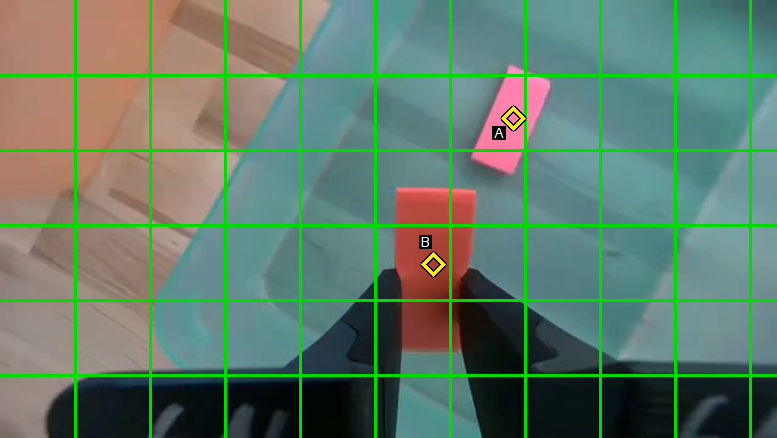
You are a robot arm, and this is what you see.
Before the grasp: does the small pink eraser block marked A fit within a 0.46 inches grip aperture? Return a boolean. False
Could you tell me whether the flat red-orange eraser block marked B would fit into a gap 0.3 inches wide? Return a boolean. False
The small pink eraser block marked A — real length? 1.9 inches
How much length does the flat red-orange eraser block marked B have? 1.7 inches
